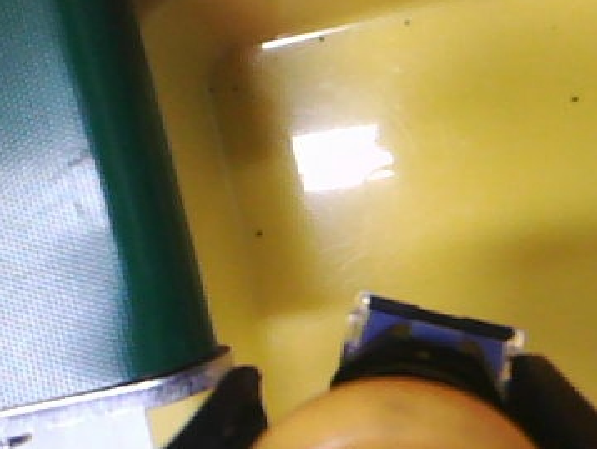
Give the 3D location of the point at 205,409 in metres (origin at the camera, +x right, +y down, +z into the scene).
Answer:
(-0.011, 0.022, 0.100)

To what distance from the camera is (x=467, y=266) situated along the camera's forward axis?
0.210 m

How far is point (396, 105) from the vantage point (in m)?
0.209

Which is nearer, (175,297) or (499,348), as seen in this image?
(499,348)

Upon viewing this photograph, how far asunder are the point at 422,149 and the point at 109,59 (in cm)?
8.7

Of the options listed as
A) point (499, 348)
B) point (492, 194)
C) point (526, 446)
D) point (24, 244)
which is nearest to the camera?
point (526, 446)

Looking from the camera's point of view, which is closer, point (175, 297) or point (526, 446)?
point (526, 446)

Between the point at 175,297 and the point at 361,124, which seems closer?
the point at 175,297

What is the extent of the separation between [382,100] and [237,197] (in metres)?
0.046

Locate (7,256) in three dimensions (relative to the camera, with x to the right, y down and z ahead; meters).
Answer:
(-0.053, 0.006, 0.157)

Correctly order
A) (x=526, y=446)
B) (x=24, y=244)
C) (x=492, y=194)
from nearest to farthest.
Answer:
(x=526, y=446), (x=24, y=244), (x=492, y=194)

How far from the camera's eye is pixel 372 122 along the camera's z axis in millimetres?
210

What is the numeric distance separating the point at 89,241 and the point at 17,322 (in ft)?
0.068

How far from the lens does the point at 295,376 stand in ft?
0.726

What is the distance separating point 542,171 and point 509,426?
12.8 centimetres

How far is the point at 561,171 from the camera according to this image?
0.667ft

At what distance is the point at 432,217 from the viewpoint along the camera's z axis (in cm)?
21.0

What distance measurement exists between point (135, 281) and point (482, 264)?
0.310 feet

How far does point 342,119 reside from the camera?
21.2 centimetres

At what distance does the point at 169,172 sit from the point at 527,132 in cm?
9.4

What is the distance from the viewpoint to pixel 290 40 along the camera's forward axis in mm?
212

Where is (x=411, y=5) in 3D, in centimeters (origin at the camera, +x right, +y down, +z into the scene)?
(2.8, -5.5, 20.5)

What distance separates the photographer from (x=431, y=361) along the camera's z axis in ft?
0.349
